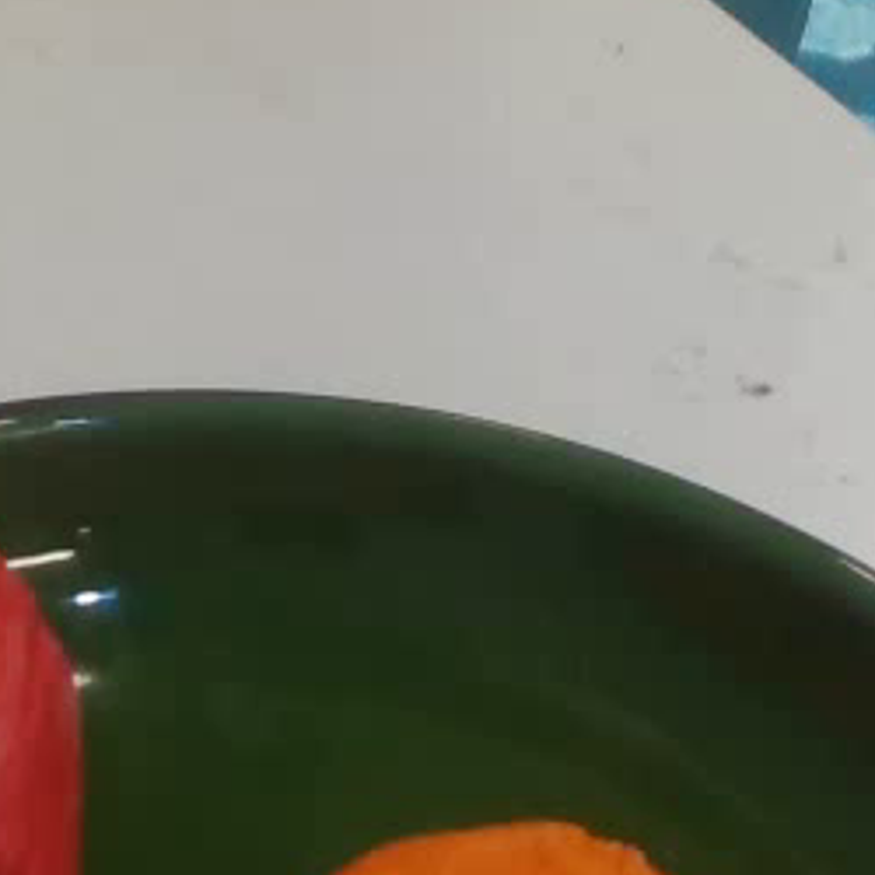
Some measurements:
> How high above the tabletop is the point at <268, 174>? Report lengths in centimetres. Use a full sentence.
The point at <268, 174> is 0.0 centimetres above the tabletop.
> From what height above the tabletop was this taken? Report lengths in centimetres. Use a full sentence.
The lens's height over the tabletop is 19.9 centimetres.
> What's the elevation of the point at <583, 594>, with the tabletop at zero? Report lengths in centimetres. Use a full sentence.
Measured up from the tabletop, the point at <583, 594> is at 1.9 centimetres.
